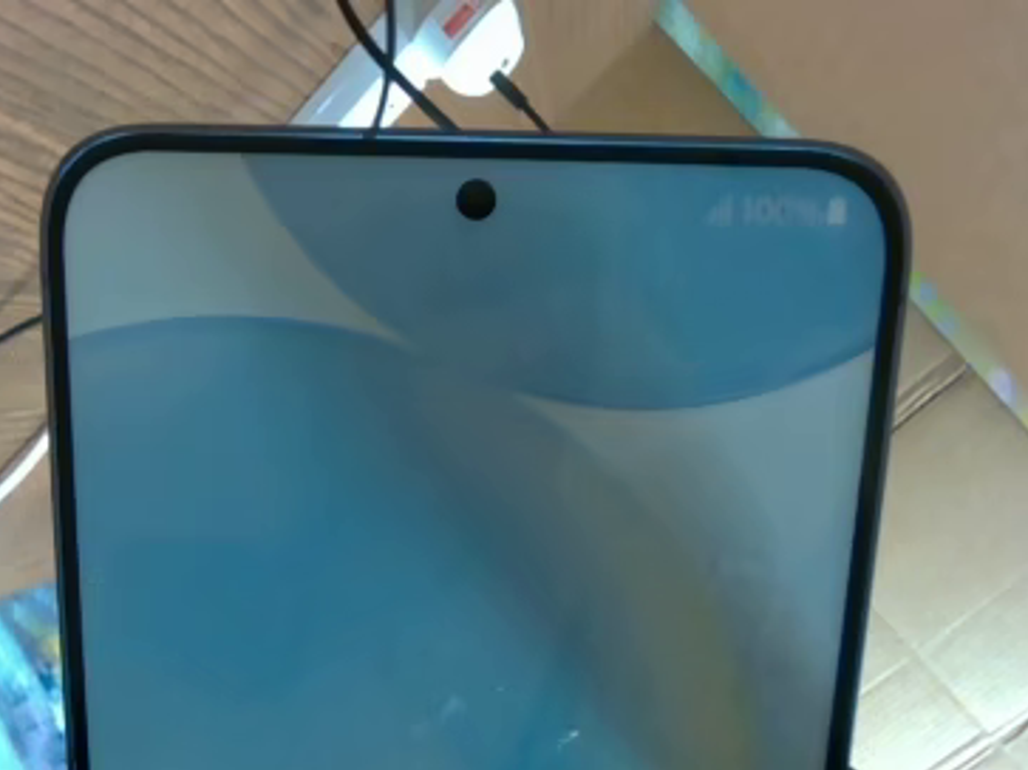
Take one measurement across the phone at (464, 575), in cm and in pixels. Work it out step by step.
Actual span ~ 7.3 cm
Edges: (61, 570), (868, 582)
Span in the image = sqrt((868 - 61)**2 + (582 - 570)**2) = 807 px
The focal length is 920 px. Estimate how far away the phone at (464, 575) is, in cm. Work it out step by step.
Depth = focal length * actual span / span in the image = 920 * 7.3 / 807 = 8.3 cm
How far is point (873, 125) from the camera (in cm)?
67.6
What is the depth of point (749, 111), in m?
0.86
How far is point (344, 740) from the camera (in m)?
0.09
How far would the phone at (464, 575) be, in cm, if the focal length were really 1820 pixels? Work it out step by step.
Depth = focal length * actual span / span in the image = 1820 * 7.3 / 807 = 16.5 cm
